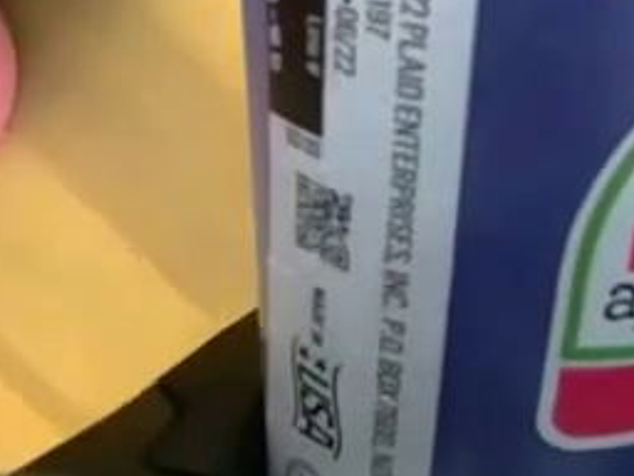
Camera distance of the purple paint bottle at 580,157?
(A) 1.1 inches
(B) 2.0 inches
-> B
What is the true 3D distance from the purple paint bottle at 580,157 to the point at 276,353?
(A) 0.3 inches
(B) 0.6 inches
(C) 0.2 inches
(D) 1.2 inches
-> D
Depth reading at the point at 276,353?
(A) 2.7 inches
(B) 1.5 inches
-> A
